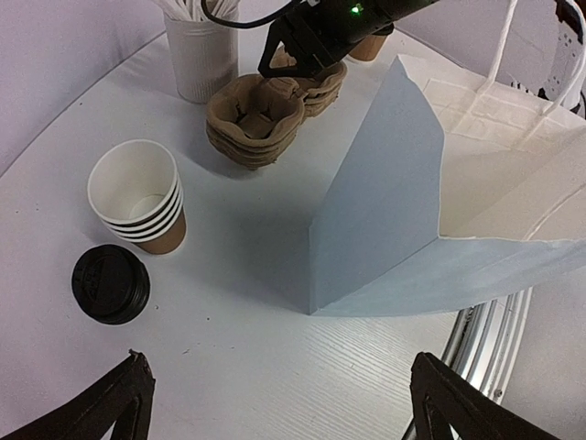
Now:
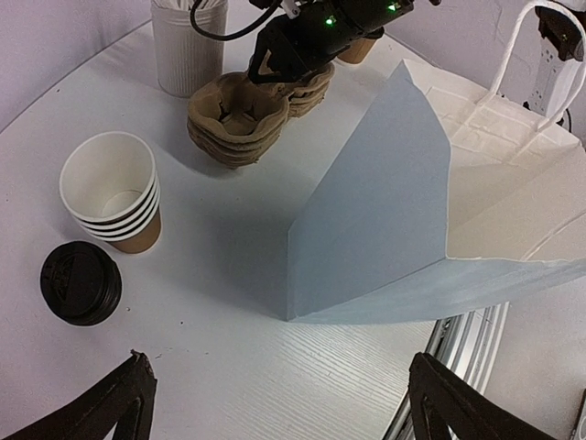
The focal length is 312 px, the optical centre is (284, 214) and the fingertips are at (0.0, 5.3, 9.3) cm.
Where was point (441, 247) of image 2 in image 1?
[435, 227]
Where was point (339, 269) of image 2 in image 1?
[353, 259]
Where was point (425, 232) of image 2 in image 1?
[422, 216]
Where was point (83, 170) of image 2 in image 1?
[109, 177]
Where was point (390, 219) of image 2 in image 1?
[393, 207]
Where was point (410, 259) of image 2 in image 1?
[410, 242]
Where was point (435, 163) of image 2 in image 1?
[431, 151]
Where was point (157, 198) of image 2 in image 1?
[180, 200]
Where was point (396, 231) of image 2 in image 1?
[399, 218]
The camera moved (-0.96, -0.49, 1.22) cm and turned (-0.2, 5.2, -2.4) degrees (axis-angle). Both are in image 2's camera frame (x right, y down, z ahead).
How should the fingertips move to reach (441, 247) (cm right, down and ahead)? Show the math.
In image 1: (435, 227)
Lens distortion: large, but it mostly cancels out here
Without the rotation = (435, 227) rotated by (0.2, -5.2, 2.4) degrees = (401, 231)
Disparity in x = 401 − 441 = -40 px
Pixels from centre = 401 − 284 = 117 px
Depth = (focal length × move right − pixels from centre × move ahead) / disparity = (312 × (-0.96) − 117 × 1.22) / (-40) = (-299.52 − 142.74) / (-40) = -442.26 / (-40) = 11.1 cm
Right of the camera ≈ 6.2 cm
Down from the camera ≈ 1.3 cm
From the fingertips = (right, down, depth) − fingertips = (6.2, 1.3, 11.1) − (0.0, 5.3, 9.3) = (6.2, -4.0, 1.8) cm
Between the fingers? no
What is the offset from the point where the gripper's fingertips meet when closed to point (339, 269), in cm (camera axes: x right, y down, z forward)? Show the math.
In image 1: (353, 259)
Lens distortion: small
Without the rotation = (353, 259) rotated by (0.2, -5.2, 2.4) degrees = (322, 259)
Disparity in x = 322 − 339 = -17 px
Pixels from centre = 322 − 284 = 38 px
Depth = (focal length × move right − pixels from centre × move ahead) / disparity = (312 × (-0.96) − 38 × 1.22) / (-17) = (-299.52 − 46.36) / (-17) = -345.88 / (-17) = 20.3 cm
Right of the camera = (x − centre x) × depth / focal length = (339 − 284) × 20.3 / 312 = 3.6 cm
Down from the camera = (y − centre y) × depth / focal length = (269 − 214) × 20.3 / 312 = 3.6 cm
From the fingertips = (right, down, depth) − fingertips = (3.6, 3.6, 20.3) − (0.0, 5.3, 9.3) = (3.6, -1.7, 11.0) cm
Between the fingers? no
